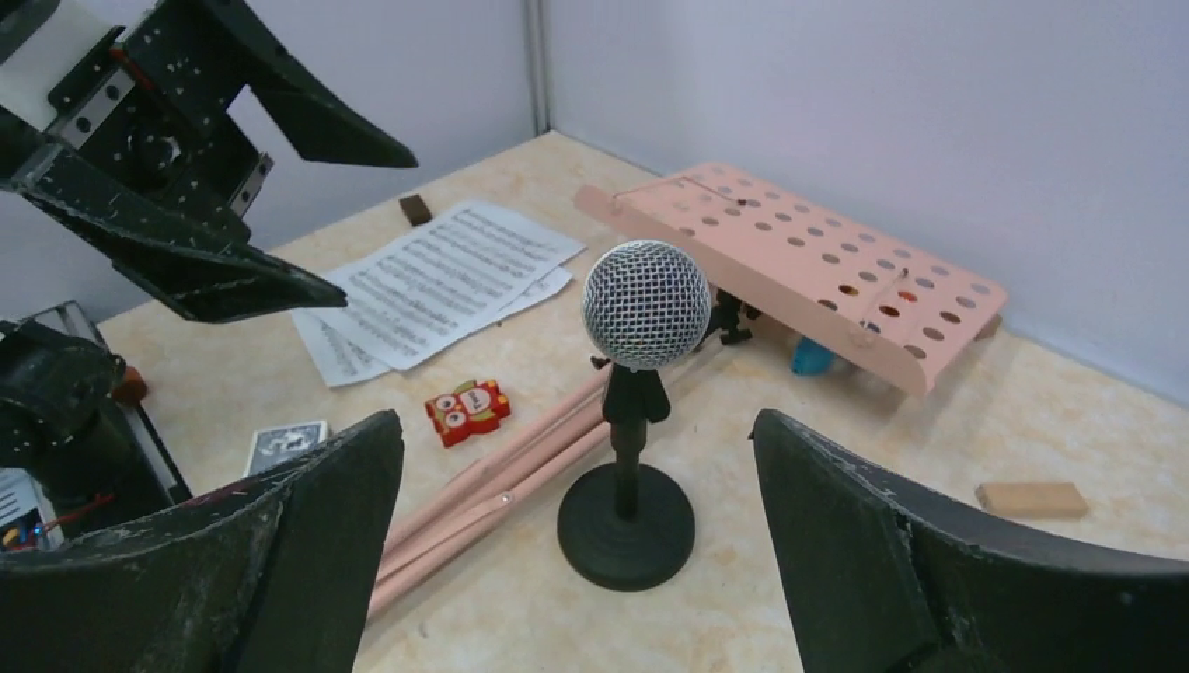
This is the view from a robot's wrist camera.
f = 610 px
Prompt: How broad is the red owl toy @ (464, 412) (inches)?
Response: Close to 2.7 inches.

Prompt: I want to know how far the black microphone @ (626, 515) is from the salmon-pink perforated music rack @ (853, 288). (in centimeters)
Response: Estimated: 32.6 centimeters.

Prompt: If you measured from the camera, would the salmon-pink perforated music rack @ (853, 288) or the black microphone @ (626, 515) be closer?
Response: The black microphone is in front.

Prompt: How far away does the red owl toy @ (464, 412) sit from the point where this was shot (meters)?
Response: The red owl toy @ (464, 412) sits about 0.557 meters away.

